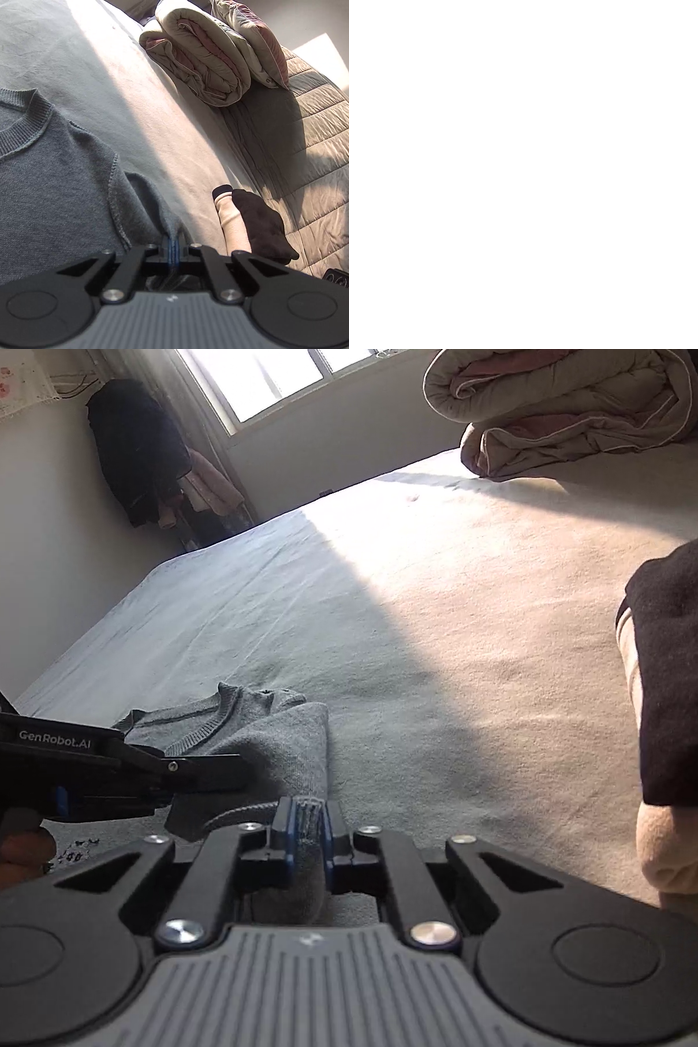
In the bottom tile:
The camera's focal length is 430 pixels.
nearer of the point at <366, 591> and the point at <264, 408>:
The point at <366, 591>
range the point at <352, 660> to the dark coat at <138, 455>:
244.0 cm
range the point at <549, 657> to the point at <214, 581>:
87.1 cm
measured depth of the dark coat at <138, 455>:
196.9 cm
